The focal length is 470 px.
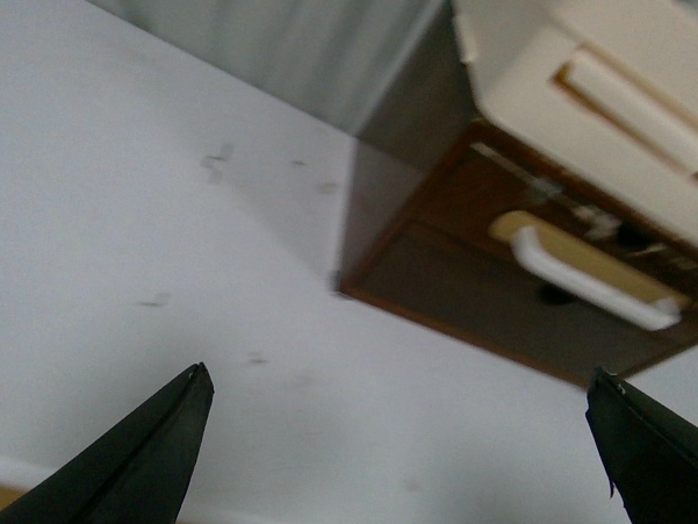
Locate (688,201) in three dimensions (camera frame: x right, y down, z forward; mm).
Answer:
(245, -44, 333)

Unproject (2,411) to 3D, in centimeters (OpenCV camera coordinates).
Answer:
(-19.6, 8.5, 25.8)

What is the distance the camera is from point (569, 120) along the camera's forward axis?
29.6 cm

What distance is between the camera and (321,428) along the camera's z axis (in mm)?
349

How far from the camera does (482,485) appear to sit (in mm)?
388

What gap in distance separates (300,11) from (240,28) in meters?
0.074

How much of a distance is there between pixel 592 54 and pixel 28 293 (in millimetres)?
386

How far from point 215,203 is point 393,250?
0.587ft

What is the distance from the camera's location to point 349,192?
535mm

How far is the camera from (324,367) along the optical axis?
38.3 cm

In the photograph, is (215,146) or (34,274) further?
(215,146)

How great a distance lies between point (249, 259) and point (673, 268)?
1.179 feet

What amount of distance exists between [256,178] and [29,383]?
0.944 ft

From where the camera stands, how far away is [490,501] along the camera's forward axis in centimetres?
38.2

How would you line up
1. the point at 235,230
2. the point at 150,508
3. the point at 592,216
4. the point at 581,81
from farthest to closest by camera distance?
the point at 235,230
the point at 592,216
the point at 581,81
the point at 150,508

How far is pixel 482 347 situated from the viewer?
484 millimetres

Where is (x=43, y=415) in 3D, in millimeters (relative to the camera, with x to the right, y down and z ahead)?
(-179, 90, 266)

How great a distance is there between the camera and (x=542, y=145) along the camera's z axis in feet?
1.006

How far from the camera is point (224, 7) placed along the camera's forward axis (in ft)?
1.677

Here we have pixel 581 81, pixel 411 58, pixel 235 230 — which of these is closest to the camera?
pixel 581 81

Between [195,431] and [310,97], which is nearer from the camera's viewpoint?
[195,431]

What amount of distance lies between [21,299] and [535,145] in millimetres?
353
